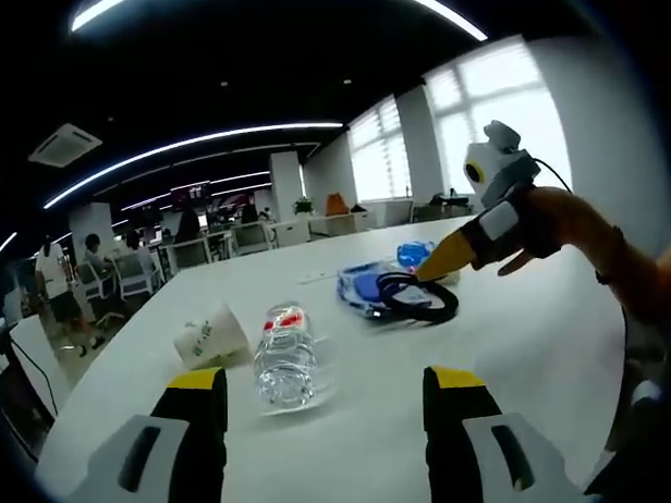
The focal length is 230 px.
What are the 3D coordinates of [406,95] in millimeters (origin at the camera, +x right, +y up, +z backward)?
(1235, 2718, -3184)

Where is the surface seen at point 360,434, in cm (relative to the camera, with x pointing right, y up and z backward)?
(2.0, -14.0, -13.5)

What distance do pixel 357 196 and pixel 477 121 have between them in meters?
3.23

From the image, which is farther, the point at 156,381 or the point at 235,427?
the point at 156,381

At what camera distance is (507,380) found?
147 mm

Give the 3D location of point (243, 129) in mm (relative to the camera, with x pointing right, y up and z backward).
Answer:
(-1841, 2506, -3936)

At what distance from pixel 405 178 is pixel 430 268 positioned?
13.039 feet

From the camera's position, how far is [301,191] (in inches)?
233.04

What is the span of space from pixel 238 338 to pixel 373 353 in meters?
0.16

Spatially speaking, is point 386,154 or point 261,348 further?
point 386,154

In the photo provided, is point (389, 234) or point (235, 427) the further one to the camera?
point (389, 234)

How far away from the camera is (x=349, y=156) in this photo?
5.09 metres

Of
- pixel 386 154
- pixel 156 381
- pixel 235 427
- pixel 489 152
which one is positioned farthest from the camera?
pixel 386 154

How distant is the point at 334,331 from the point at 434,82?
12.829ft

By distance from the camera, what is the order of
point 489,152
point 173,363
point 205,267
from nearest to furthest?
1. point 489,152
2. point 173,363
3. point 205,267

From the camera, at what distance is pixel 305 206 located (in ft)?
13.64

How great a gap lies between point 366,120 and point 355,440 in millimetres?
5183

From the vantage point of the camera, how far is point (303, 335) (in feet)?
0.69

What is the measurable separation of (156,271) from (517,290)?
11.035 ft

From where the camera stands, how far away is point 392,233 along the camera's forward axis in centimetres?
111.2

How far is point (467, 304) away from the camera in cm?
31.0

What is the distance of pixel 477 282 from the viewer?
15.09 inches

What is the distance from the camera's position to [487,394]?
64 millimetres
